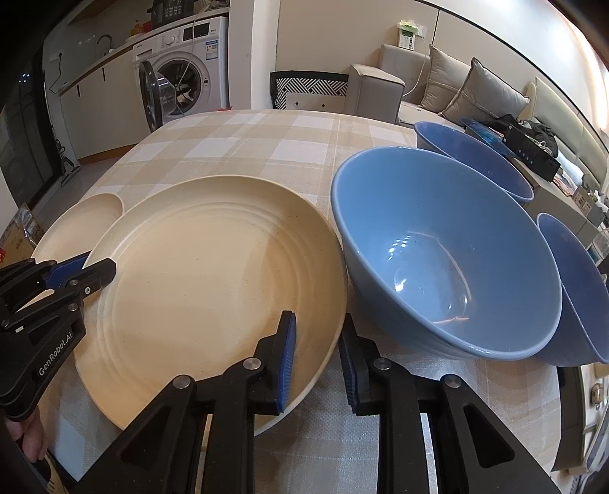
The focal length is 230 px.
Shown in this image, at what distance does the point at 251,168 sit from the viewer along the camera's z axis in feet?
0.908

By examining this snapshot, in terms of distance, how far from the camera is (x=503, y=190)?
0.474 feet

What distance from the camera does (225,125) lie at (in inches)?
15.06

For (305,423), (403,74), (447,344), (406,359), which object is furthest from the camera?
(403,74)

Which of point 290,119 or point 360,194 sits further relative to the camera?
point 290,119

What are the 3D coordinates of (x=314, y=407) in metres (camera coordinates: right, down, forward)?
(-0.001, 0.089, 0.123)

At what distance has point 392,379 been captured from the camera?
0.218ft

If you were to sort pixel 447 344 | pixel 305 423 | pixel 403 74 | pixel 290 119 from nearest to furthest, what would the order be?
pixel 447 344, pixel 305 423, pixel 290 119, pixel 403 74

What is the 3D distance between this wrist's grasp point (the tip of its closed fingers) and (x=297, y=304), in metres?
0.022

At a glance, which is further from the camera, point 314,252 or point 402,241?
point 402,241

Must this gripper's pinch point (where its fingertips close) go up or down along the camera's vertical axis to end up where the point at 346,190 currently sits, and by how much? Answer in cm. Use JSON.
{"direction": "up", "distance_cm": 7.7}

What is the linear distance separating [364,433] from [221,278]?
141mm

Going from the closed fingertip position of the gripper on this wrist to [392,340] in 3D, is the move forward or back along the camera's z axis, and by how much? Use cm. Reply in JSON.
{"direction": "forward", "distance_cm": 2.4}

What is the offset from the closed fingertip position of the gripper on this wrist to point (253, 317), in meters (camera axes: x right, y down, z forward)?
(-0.040, -0.002, 0.013)

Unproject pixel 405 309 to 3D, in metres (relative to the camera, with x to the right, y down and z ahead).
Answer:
(0.031, 0.016, 0.075)

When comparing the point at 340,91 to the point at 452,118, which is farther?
the point at 340,91

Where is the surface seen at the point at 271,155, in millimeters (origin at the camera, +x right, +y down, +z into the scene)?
(-63, -151, 302)

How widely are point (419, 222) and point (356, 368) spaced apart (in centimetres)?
15.1

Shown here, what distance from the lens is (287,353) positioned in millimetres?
86

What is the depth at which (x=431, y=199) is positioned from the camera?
0.179m

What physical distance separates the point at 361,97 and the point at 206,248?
90.9cm

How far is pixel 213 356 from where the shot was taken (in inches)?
4.92

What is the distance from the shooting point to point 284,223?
0.179 meters

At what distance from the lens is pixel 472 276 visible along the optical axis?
162 mm

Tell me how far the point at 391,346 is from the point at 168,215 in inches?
8.38

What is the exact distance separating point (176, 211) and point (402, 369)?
20.6 centimetres

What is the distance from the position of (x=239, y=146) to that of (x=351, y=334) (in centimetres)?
33.6
